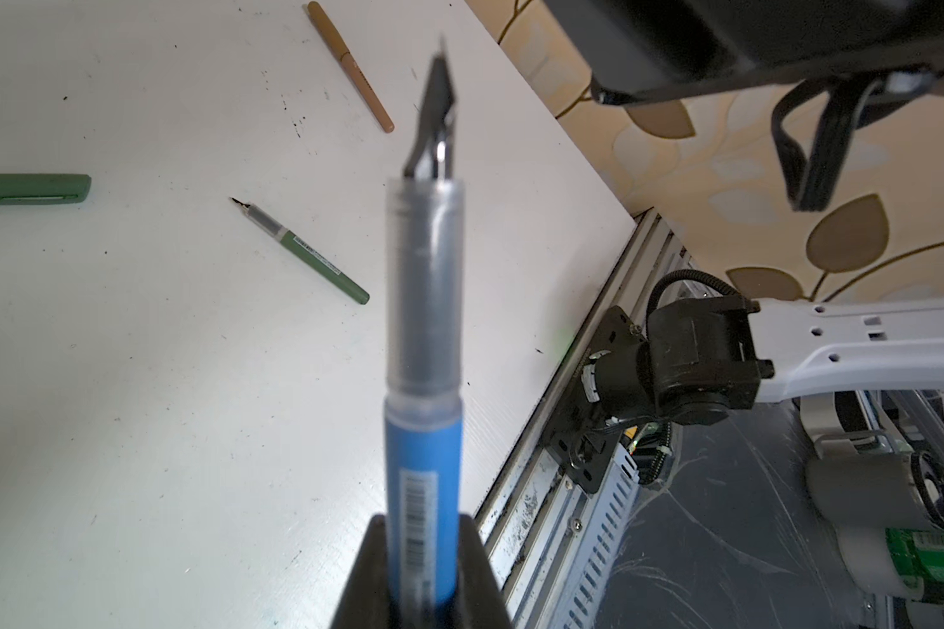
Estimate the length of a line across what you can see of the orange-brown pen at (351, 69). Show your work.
Physical size: about 14.3 cm
Opposite edges: (309, 3), (391, 131)
Apparent size = sqrt((391 - 309)^2 + (131 - 3)^2) = 152 px
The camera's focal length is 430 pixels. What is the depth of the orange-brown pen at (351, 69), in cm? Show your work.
Depth = focal length * physical size / apparent size = 430 * 14.3 / 152 = 40.5 cm
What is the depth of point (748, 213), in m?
0.564
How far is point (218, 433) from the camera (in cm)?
27.0
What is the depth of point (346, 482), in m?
0.297
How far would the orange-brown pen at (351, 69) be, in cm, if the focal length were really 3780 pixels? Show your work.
Depth = focal length * physical size / apparent size = 3780 * 14.3 / 152 = 355.6 cm
